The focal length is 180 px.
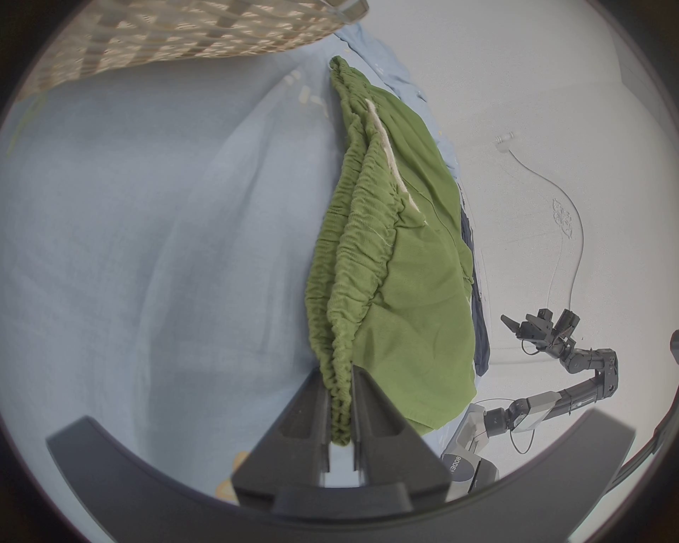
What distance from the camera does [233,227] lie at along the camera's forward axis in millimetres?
66

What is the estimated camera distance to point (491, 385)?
1.974ft

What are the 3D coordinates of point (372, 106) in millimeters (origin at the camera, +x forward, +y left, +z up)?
(117, -27, 136)

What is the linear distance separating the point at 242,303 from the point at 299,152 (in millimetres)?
93

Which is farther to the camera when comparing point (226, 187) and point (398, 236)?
point (398, 236)

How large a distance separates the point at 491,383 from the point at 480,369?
0.303m

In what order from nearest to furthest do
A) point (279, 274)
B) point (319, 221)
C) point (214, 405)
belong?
point (214, 405)
point (279, 274)
point (319, 221)

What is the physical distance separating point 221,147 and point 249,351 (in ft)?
0.293

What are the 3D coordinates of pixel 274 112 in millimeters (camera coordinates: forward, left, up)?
(88, 40, 100)

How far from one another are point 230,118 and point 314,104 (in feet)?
0.277

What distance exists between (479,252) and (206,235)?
1165mm

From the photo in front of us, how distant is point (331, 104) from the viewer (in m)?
0.135

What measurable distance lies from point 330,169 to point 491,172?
1361 millimetres

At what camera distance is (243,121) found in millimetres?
73

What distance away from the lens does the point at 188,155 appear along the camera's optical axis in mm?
54

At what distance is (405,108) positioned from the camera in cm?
15.6

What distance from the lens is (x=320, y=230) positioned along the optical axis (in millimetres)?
100

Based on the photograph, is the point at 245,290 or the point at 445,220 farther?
the point at 445,220

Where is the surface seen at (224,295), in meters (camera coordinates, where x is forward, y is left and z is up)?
(0.060, 0.042, -0.008)

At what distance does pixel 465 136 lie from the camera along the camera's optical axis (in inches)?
41.00

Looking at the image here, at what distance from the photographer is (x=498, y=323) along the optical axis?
714 mm

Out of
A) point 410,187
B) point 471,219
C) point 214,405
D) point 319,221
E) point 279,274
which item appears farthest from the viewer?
point 471,219

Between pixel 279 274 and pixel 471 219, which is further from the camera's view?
pixel 471 219
